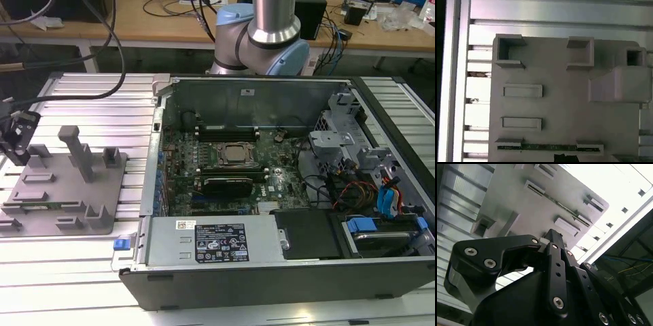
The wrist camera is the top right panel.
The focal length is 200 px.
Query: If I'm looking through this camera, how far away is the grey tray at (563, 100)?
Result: It's about 28.6 cm away.
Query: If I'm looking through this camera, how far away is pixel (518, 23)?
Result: It's about 30.6 cm away.
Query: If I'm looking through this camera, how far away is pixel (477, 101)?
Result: It's about 29.9 cm away.
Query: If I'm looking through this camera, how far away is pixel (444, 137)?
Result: It's about 29.2 cm away.
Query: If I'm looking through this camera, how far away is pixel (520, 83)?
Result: It's about 28.9 cm away.
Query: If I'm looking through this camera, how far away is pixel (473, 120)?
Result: It's about 29.5 cm away.
